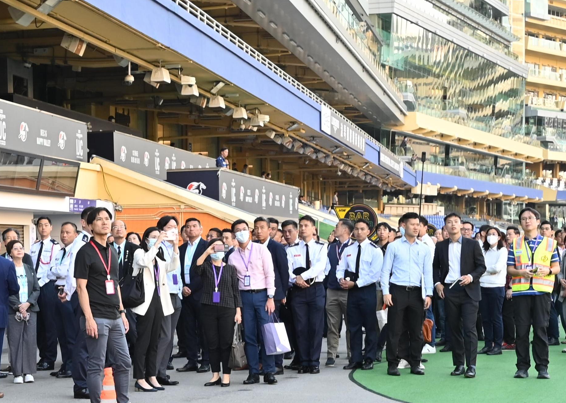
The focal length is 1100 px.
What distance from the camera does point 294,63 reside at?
4404cm

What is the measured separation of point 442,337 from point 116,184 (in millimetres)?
9854

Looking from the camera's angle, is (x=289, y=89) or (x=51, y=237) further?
(x=289, y=89)

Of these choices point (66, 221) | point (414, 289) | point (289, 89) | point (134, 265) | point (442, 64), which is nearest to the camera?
point (134, 265)

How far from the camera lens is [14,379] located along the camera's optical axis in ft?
44.5

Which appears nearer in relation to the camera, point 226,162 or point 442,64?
point 226,162

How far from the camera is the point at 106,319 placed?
969cm

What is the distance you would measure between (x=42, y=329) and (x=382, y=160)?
3795 cm

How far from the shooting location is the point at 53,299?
13936 millimetres

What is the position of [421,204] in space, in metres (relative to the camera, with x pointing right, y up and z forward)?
(7.15, -0.15, 56.23)

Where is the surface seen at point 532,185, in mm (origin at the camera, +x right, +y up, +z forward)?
(18045, 1101, 78179)

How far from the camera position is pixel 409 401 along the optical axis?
1137 centimetres

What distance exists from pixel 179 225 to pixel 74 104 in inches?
492

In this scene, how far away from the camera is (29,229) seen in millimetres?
22602

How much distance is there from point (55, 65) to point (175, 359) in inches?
608

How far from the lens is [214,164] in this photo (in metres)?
34.0

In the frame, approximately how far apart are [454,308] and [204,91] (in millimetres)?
19057

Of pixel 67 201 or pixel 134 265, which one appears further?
pixel 67 201

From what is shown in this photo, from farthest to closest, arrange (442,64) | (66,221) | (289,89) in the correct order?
1. (442,64)
2. (289,89)
3. (66,221)

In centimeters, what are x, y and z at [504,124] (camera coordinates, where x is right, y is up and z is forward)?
(1495, 516, 7284)

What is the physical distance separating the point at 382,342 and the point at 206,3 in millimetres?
19260

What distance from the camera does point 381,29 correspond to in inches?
2136

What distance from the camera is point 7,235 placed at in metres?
14.5
